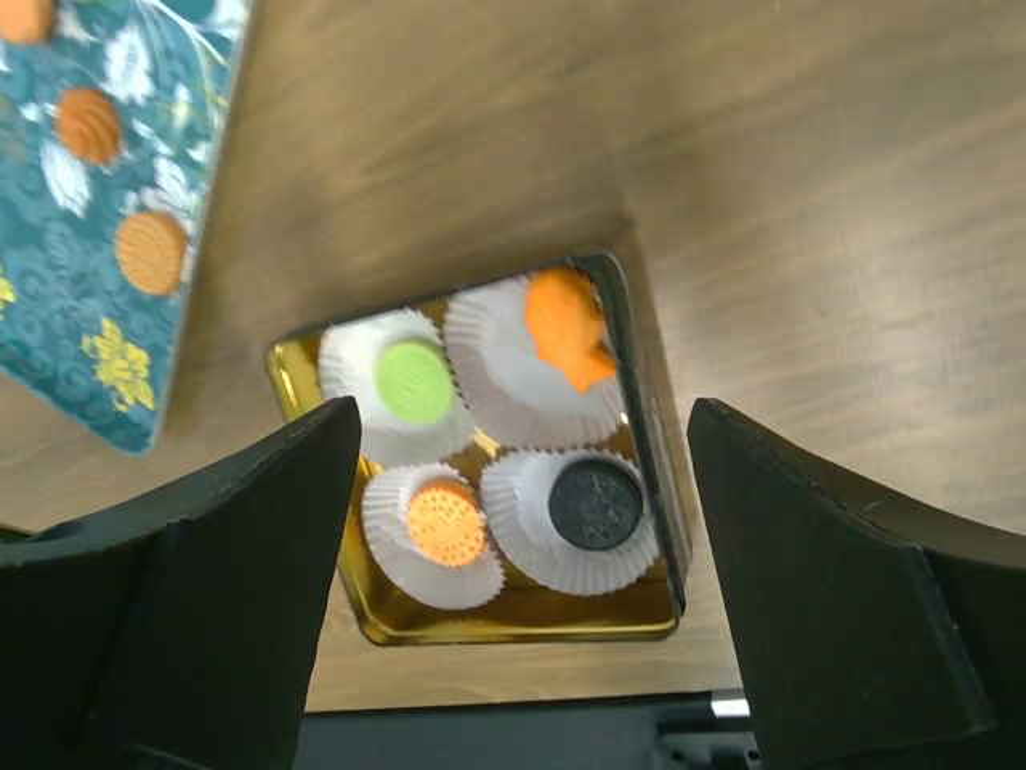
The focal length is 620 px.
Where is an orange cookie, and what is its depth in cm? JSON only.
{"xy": [151, 241], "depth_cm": 34.5}
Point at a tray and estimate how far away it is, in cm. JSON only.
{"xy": [87, 340], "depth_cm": 39.5}
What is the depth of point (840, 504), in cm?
8.1
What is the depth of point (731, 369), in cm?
27.5
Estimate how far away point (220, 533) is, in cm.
8.5
